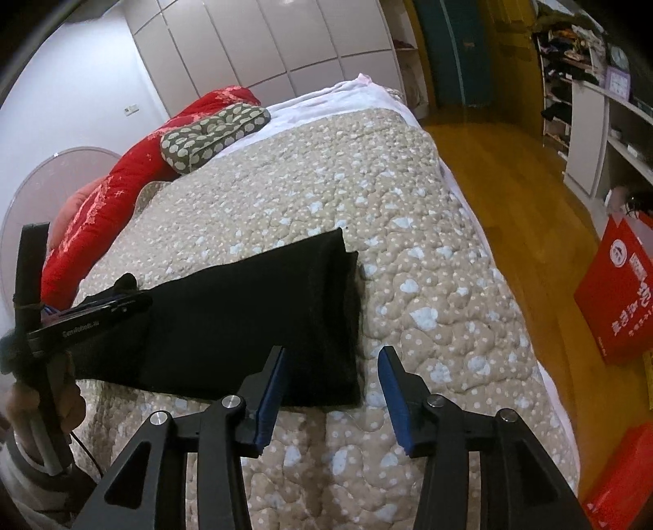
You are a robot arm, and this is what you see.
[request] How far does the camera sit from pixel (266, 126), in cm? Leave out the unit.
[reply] 76.7
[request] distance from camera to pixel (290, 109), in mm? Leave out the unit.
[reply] 850
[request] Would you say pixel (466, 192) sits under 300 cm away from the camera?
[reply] Yes.
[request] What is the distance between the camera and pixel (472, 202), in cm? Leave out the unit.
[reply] 105.2
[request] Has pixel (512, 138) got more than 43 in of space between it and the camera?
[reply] Yes.
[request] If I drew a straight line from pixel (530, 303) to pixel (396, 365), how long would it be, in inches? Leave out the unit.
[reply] 35.0
